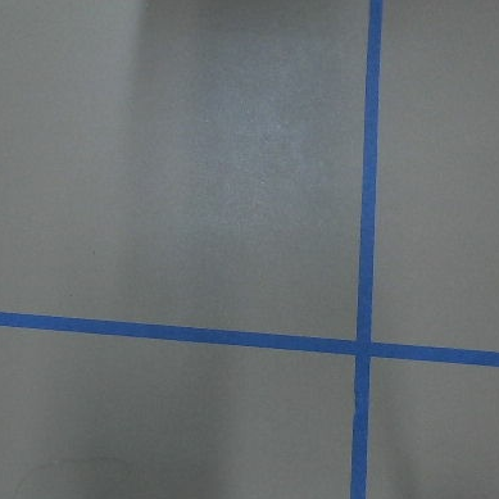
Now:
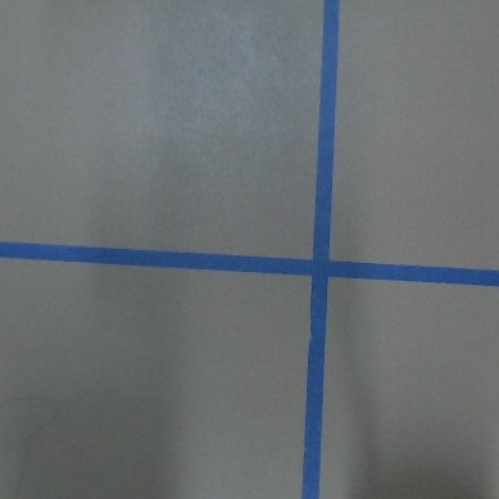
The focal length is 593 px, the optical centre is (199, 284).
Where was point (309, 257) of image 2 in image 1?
[353, 338]
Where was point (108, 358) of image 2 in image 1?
[173, 425]
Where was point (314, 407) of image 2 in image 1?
[359, 475]
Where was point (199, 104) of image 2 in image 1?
[255, 202]
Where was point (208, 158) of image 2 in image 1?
[263, 249]
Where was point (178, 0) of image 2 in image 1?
[238, 114]
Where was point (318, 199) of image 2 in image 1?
[361, 286]
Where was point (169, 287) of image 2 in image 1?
[228, 363]
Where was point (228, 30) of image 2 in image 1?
[281, 139]
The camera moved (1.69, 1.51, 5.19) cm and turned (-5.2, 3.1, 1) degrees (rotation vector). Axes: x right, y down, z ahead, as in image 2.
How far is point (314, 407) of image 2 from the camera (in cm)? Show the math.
Match in image 1: (359, 475)
Lens distortion: small
Corrected for the turn = (359, 475) rotated by (5.2, -3.1, -1) degrees = (324, 413)
Shift in x = 324 - 314 = 10 px
Pixels from centre = 324 - 199 = 125 px
Depth = (focal length * move right - pixels from centre * move ahead) / shift = (593 * 1.69 - 125 * 5.19) / 10 = (1002.17 - 648.75) / 10 = 353.42 / 10 = 35.3 cm
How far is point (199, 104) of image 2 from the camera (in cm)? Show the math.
Match in image 1: (255, 202)
Lens distortion: small
Corrected for the turn = (255, 202) rotated by (5.2, -3.1, -1) degrees = (221, 146)
Shift in y = 146 - 104 = 42 px
Pixels from centre = 146 - 284 = -138 px
Depth = (focal length * move down - pixels from centre * move ahead) / shift = (593 * 1.51 - (-138) * 5.19) / 42 = (895.43 - (-716.22)) / 42 = 1611.65 / 42 = 38.4 cm
